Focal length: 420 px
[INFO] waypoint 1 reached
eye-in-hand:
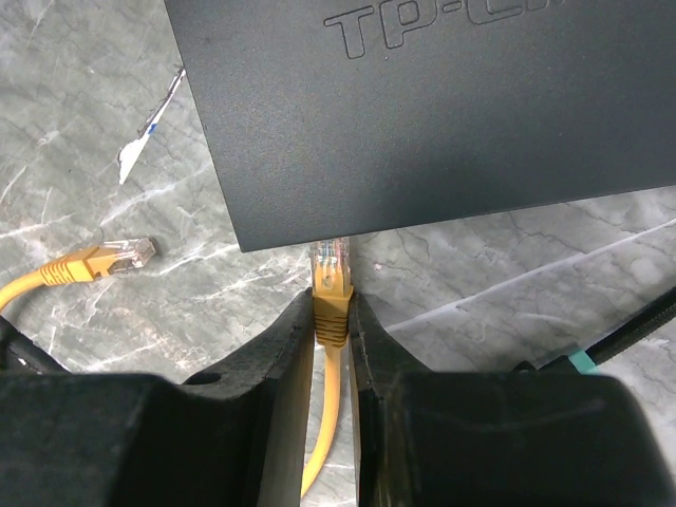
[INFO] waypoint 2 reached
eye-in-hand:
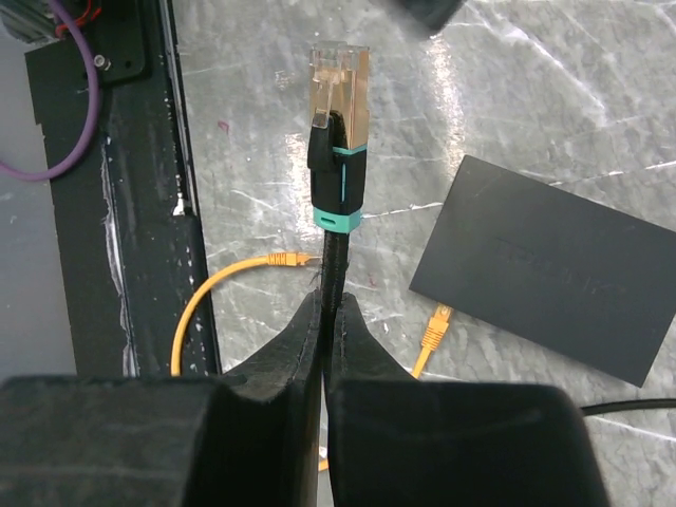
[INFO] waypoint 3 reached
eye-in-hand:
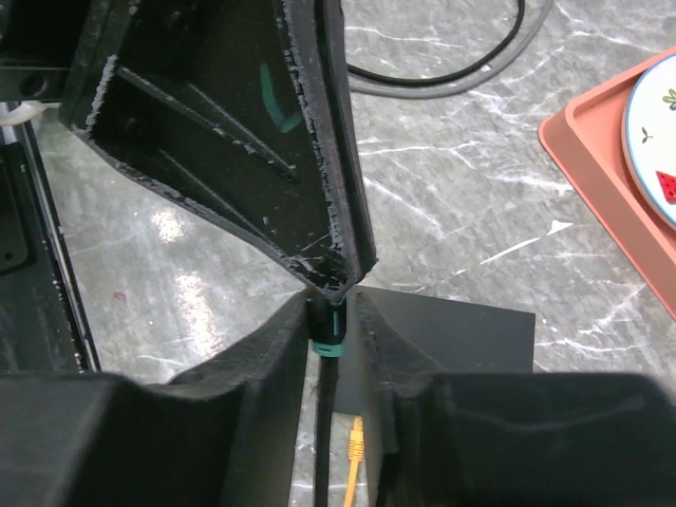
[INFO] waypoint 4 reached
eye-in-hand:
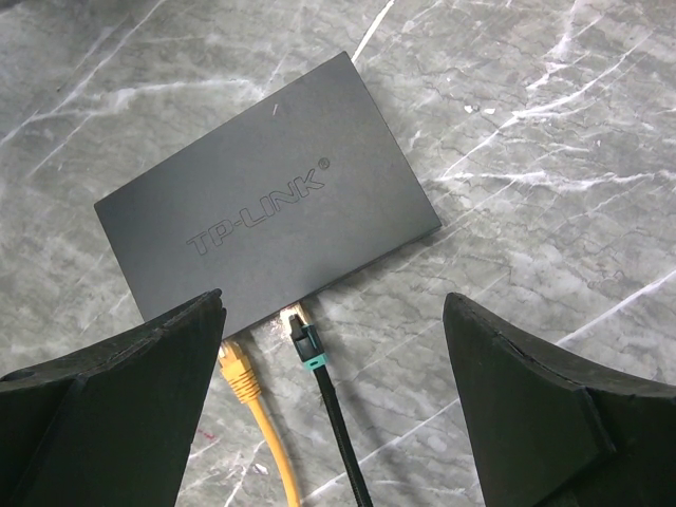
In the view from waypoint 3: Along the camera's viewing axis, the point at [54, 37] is 9.5 cm out.
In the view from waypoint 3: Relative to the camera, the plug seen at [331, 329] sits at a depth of 13.5 cm.
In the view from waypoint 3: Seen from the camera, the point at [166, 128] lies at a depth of 11.4 cm.
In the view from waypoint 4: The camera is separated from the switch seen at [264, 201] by 20.9 cm.
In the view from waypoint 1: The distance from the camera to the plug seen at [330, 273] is 13.3 cm.
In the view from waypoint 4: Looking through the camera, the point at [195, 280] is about 21.3 cm away.
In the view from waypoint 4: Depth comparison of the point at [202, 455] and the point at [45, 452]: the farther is the point at [202, 455].
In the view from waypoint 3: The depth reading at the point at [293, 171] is 11.0 cm.
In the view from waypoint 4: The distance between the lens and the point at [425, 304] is 21.9 cm.
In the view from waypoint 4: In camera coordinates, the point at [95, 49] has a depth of 25.8 cm.
